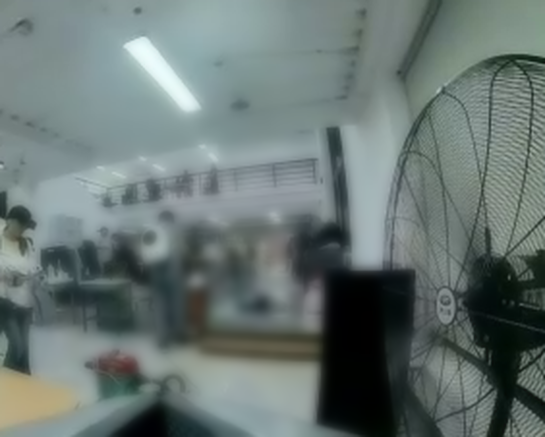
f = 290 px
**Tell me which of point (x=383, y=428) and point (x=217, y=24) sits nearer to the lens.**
Going with point (x=383, y=428).

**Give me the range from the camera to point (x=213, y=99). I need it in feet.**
10.9 feet from the camera.

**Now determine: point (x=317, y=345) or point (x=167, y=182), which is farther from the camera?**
Point (x=167, y=182) is deeper.

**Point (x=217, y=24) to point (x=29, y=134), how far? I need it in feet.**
roughly 9.1 feet

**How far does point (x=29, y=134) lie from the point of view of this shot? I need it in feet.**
9.3 feet from the camera.

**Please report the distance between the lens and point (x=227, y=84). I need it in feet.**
Looks like 10.0 feet.

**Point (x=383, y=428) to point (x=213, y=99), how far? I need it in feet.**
Around 11.1 feet.

